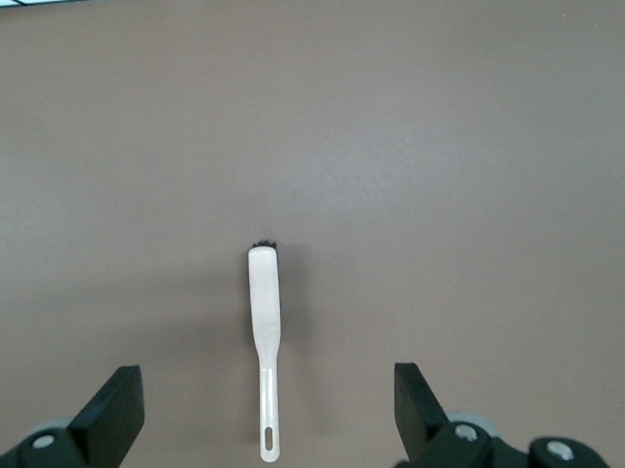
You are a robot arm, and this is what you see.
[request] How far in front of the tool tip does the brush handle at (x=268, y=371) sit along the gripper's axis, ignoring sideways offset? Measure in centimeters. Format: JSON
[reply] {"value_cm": 39}
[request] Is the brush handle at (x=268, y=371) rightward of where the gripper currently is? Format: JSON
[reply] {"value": false}
